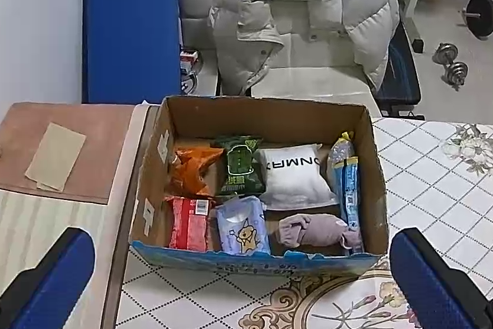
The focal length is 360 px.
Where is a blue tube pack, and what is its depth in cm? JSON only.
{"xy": [347, 187], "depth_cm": 52.3}
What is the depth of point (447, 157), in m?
0.629
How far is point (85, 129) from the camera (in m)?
0.672
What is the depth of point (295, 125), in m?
0.604
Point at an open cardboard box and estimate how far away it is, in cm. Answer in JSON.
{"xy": [377, 184], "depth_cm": 49.3}
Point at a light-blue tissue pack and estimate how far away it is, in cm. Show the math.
Location: (243, 235)
Edge pixels: (217, 230), (266, 224)
Apparent size = √((266 - 217)² + (230 - 224)²) = 49 px
Real size ≈ 7.3 cm
Depth = focal length · real size / apparent size = 360 · 7.3 / 49 = 53.6 cm
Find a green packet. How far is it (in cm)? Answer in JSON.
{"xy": [238, 167], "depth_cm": 56.3}
